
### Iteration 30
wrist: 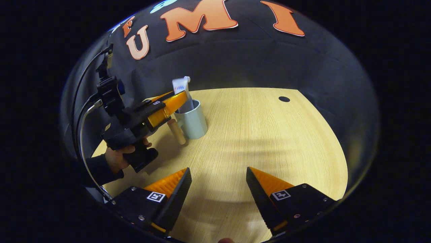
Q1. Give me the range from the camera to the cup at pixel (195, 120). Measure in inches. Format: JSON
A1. {"answer_in": 11.1}

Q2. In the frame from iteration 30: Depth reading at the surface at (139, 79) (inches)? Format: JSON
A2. {"answer_in": 25.3}


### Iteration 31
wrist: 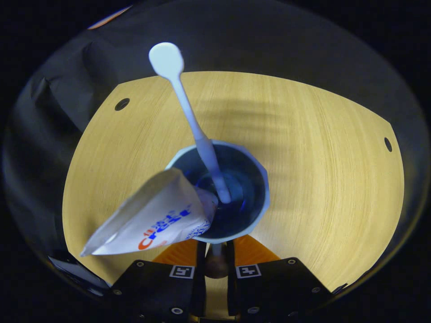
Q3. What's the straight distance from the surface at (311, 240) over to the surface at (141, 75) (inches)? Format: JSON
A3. {"answer_in": 26.1}

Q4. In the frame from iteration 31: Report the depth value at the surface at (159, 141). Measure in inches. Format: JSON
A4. {"answer_in": 10.5}

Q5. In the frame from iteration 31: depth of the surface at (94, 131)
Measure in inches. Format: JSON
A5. {"answer_in": 12.4}

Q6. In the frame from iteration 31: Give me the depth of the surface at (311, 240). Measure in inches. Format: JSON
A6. {"answer_in": 6.7}

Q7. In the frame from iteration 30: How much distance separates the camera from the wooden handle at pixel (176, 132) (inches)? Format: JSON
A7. {"answer_in": 10.1}

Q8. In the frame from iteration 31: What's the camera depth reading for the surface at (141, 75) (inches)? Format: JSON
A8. {"answer_in": 13.9}

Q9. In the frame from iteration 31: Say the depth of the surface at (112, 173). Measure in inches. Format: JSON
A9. {"answer_in": 10.0}

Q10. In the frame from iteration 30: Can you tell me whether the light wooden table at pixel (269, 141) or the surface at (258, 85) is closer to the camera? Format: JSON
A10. {"answer": "light wooden table at pixel (269, 141)"}

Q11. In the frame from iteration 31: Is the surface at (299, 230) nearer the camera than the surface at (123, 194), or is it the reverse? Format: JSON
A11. {"answer": "surface at (299, 230)"}

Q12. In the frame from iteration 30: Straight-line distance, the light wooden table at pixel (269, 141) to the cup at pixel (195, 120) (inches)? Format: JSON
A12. {"answer_in": 8.3}

